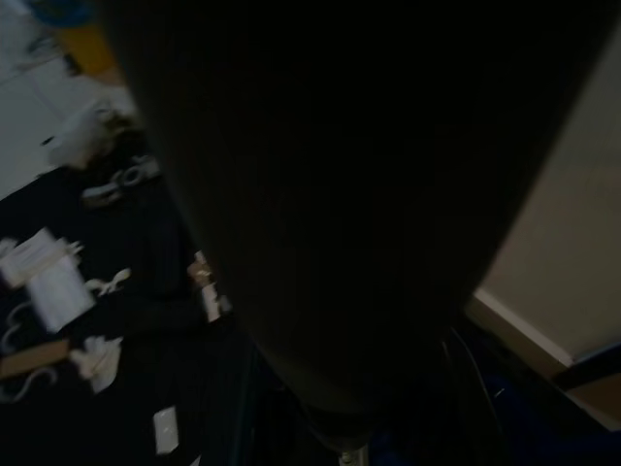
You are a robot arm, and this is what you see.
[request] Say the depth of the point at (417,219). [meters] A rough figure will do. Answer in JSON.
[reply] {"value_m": 0.05}
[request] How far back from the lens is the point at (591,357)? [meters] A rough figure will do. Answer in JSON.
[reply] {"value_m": 0.37}
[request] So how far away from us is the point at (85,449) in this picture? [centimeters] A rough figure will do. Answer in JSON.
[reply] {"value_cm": 39}
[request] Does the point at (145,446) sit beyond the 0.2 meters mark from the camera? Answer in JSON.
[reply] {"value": true}
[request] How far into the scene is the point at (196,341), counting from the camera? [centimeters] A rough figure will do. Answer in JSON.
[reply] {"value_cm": 44}
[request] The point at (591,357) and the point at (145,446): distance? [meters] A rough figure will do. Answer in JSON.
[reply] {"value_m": 0.45}
